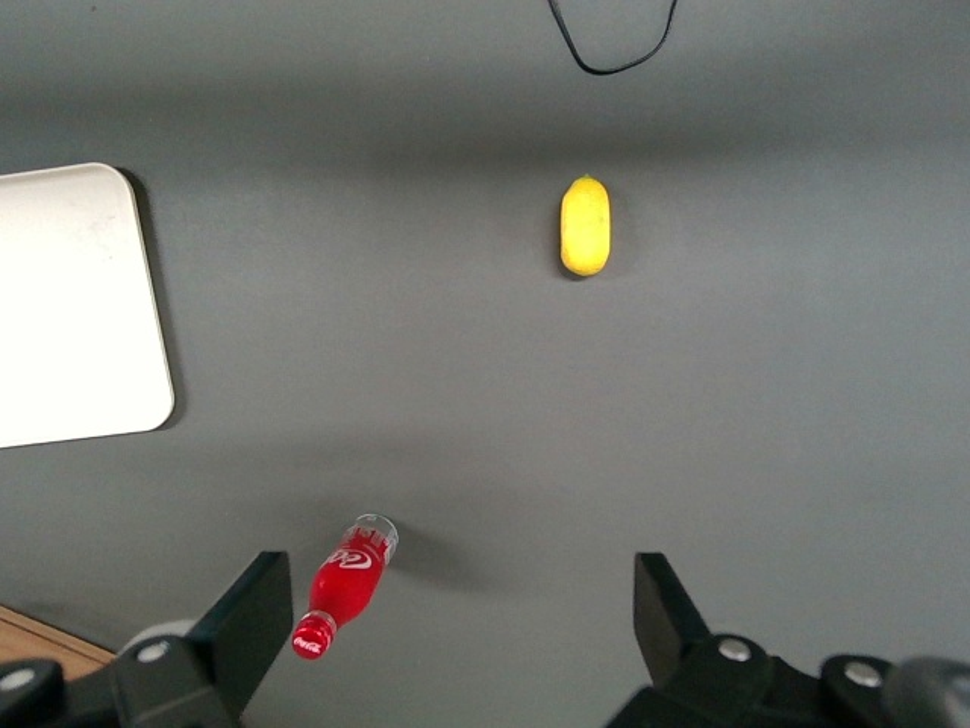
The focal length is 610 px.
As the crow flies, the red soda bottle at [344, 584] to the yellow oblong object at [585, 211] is 14.5in.
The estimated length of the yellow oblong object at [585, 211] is 3.4in.
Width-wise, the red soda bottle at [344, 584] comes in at 1.9in.
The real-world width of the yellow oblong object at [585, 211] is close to 1.6in.
